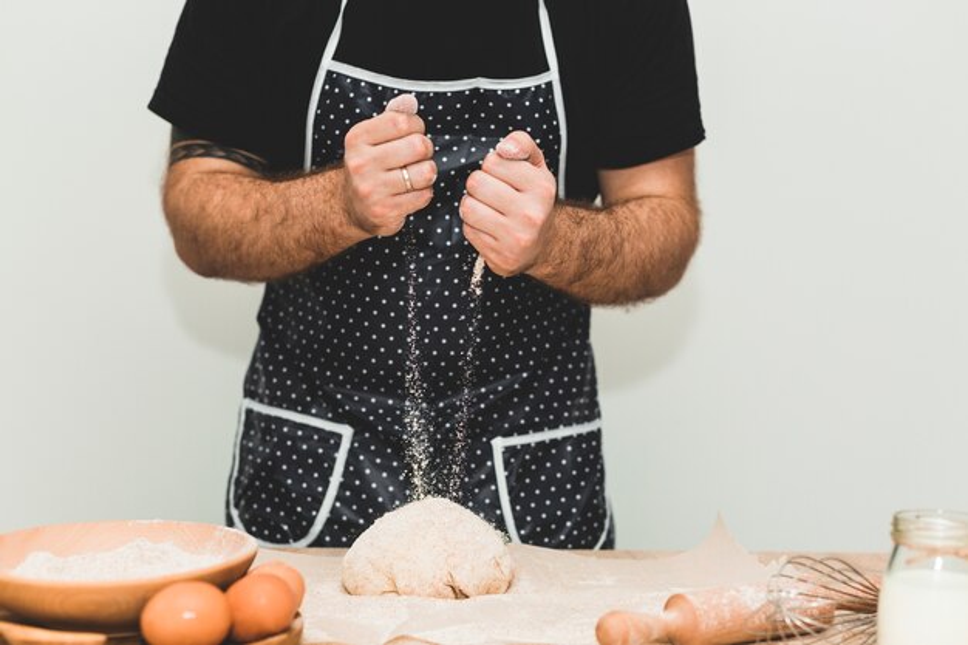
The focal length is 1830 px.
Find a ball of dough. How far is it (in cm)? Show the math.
Position in the image: (429, 554)
Edge pixels: (344, 559), (509, 552)
Size in pixels = sqrt((509 - 344)**2 + (559 - 552)**2) = 165 px
True size ~ 17.5 cm
Distance from the camera = focal length * true size / size in pixels = 1830 * 17.5 / 165 = 194.1 cm
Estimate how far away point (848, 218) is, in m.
2.757
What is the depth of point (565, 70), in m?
2.287
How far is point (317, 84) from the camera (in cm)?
224.5
